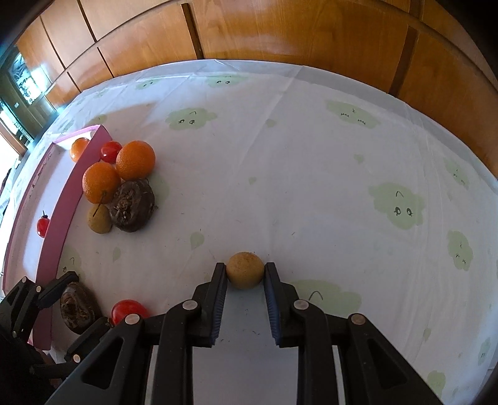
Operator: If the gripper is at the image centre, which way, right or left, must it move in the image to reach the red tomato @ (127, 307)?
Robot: left
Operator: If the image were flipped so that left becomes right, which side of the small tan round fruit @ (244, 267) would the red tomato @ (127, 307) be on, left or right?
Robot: right
